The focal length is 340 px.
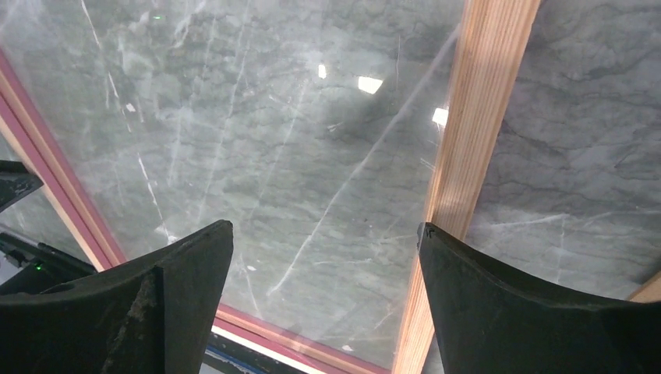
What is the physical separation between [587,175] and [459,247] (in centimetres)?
6.8

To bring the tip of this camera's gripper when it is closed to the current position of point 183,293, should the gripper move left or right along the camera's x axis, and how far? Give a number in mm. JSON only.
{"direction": "left", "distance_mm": 41}

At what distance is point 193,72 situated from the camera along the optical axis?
176 mm

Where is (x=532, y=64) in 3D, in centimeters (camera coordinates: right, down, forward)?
(6.8, -4.2, 11.7)

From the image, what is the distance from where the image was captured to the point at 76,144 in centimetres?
26.2

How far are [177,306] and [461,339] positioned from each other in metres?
0.08

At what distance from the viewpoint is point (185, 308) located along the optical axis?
0.338ft

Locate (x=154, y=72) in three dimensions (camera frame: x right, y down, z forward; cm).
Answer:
(-10.1, -6.3, 18.7)

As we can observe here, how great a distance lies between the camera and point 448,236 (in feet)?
0.39

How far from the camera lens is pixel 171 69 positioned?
0.18 metres

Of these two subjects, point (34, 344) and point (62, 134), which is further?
point (62, 134)

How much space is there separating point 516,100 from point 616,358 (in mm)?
100

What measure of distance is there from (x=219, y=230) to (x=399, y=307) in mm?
144

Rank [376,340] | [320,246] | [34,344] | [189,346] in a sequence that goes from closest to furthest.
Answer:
1. [34,344]
2. [189,346]
3. [320,246]
4. [376,340]

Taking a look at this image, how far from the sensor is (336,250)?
0.22 meters

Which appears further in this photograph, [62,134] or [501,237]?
[62,134]

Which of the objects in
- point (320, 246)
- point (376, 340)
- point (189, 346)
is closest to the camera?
point (189, 346)

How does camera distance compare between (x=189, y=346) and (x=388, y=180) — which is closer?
(x=189, y=346)

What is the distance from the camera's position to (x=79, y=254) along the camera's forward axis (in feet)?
1.36

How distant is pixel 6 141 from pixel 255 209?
0.841 feet

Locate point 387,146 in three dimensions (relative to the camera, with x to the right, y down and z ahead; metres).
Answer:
(0.024, -0.018, 0.158)

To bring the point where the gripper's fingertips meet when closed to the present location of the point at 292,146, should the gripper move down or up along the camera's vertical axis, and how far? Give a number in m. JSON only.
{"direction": "up", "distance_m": 0.040}

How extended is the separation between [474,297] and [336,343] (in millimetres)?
230

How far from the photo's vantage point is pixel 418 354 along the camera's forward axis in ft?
0.76

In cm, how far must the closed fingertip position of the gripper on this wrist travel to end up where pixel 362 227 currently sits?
5.1

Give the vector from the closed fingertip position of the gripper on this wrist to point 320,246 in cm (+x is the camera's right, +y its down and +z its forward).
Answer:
(-0.5, 2.1, 7.1)

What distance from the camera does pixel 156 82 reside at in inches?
7.51
